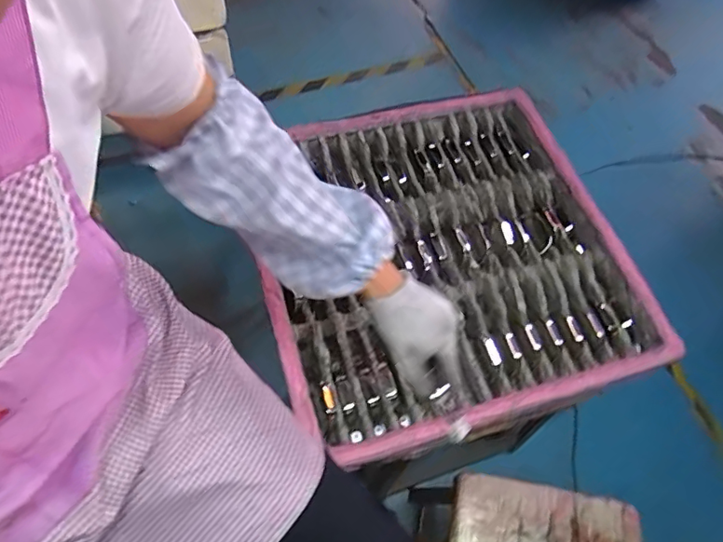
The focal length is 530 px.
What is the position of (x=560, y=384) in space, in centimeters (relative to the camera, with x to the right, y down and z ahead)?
(27.9, 15.9, 74.1)

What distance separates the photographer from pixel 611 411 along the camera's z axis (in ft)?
4.929

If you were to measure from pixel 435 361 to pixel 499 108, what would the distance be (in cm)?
69.7

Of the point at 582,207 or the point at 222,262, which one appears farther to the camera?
the point at 222,262

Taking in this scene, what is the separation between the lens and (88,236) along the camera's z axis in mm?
301

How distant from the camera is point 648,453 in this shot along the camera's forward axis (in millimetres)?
1426

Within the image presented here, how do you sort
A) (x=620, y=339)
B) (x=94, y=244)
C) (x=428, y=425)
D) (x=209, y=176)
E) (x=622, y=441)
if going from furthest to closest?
1. (x=622, y=441)
2. (x=620, y=339)
3. (x=428, y=425)
4. (x=209, y=176)
5. (x=94, y=244)

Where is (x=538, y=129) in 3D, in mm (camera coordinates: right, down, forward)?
(323, -256, 961)

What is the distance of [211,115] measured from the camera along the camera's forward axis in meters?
0.456

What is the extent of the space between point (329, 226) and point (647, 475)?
135.9cm

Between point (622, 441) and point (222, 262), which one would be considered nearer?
point (222, 262)

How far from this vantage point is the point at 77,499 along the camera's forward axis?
0.446 metres

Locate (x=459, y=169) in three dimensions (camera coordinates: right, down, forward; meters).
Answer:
(0.173, -0.180, 0.932)

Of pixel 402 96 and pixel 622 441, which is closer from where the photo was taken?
pixel 622 441

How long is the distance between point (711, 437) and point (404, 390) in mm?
1047

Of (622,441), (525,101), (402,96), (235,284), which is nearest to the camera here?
(525,101)

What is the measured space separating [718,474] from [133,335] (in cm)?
144.4

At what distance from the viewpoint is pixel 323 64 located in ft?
6.529

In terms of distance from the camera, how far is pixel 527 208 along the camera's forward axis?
90.9 cm

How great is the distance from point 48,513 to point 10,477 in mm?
64

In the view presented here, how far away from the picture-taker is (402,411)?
0.740 m

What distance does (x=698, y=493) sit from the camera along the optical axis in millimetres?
1336

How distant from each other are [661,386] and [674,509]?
316mm
